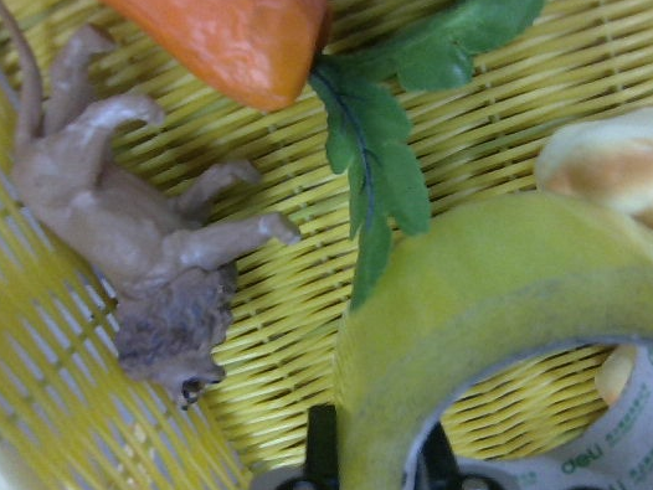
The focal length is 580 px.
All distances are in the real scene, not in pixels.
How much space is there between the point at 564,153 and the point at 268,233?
3.61 inches

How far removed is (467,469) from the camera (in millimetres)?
125

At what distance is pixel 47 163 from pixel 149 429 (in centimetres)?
9.4

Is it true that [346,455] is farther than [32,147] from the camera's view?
No

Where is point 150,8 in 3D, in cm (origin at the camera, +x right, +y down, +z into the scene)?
(-4.3, -5.8, 14.0)

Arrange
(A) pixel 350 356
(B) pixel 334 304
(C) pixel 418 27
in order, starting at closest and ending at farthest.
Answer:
(A) pixel 350 356, (C) pixel 418 27, (B) pixel 334 304

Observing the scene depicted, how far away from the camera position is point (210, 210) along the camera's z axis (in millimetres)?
178

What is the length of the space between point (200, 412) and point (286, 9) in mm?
146

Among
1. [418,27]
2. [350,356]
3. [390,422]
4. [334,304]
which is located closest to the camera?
[390,422]

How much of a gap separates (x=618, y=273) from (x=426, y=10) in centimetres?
10.0

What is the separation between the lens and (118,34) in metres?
0.167

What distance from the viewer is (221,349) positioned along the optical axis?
0.211 meters

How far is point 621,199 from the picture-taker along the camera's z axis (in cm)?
15.6

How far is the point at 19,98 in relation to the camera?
0.576ft

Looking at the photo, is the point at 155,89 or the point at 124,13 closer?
the point at 124,13

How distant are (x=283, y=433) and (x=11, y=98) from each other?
0.498ft

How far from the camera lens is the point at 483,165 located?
0.190 m

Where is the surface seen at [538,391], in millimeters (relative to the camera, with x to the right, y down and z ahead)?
(83, 58, 228)

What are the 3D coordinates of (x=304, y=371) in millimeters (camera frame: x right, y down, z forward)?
(-8, 48, 218)

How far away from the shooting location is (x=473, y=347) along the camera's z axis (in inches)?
4.49

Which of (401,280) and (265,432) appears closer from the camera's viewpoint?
(401,280)

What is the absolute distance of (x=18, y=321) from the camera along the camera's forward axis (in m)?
0.164

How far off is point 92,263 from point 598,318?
136 millimetres
